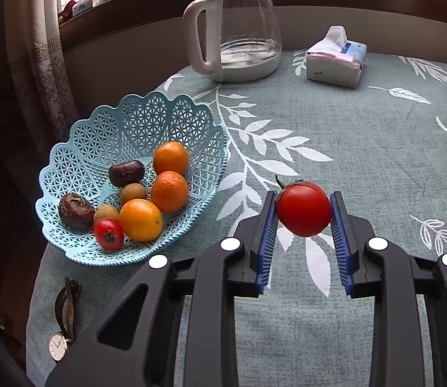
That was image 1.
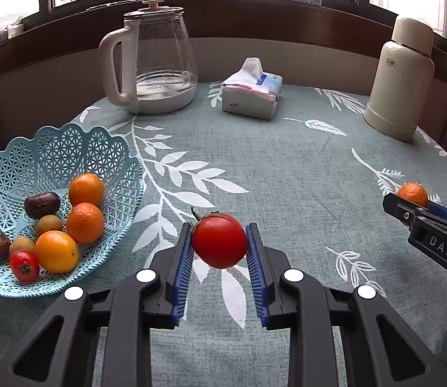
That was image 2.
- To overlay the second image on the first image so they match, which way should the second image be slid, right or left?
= right
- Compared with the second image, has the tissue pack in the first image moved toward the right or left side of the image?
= right
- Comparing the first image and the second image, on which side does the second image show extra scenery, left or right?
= right
